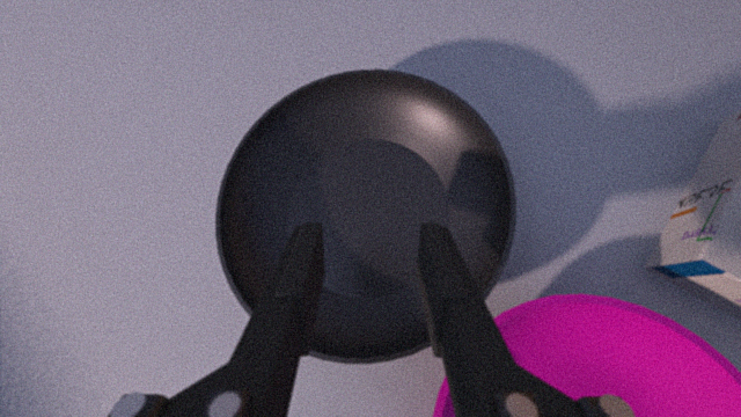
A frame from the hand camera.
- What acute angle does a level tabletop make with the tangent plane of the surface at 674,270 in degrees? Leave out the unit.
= 90
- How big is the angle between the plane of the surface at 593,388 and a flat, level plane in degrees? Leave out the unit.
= 0
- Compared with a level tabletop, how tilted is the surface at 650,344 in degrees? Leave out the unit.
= 49
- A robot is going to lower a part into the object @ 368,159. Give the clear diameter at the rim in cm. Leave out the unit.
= 11.9
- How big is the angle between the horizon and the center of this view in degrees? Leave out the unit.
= 72
